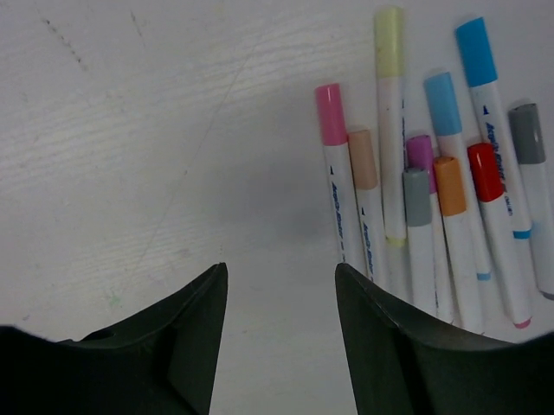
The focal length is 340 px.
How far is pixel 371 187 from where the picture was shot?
189mm

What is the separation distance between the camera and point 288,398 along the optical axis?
9.66 inches

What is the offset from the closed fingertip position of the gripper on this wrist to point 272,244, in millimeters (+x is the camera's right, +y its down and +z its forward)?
(-6, 1, 56)

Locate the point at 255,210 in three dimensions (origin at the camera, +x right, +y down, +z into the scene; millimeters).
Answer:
(-16, -1, 199)

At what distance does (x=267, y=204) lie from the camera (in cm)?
19.7

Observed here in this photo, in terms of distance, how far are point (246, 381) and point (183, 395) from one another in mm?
174

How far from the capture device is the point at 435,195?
188 millimetres

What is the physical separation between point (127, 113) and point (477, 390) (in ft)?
0.62

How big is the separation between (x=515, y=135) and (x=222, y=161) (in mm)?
158

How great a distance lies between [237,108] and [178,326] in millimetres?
130

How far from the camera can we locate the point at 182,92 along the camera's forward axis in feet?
0.58

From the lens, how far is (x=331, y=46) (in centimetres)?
17.1

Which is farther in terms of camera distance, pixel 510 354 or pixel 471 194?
pixel 471 194

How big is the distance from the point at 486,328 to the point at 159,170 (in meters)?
0.23

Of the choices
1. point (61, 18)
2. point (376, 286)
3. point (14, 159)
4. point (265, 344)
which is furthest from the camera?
point (265, 344)

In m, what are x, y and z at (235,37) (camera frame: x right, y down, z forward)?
(-0.024, -0.088, 0.169)

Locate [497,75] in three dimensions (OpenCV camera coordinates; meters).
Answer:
(0.107, -0.069, 0.168)

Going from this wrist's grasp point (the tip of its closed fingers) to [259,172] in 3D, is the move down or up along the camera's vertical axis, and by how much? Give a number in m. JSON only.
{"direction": "up", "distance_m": 0.041}

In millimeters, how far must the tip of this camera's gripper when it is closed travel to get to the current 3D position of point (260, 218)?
54

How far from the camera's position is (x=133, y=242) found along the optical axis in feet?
0.67

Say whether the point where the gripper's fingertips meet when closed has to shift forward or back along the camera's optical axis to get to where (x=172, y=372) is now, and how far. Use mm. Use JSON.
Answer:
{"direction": "back", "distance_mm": 75}

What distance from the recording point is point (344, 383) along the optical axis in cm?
24.1

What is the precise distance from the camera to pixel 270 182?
193 mm

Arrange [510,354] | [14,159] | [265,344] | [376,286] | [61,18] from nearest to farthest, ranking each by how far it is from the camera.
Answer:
[510,354] → [376,286] → [61,18] → [14,159] → [265,344]

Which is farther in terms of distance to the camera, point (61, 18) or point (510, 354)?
point (61, 18)

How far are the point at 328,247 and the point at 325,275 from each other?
0.74 inches

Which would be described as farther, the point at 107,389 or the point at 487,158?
the point at 487,158
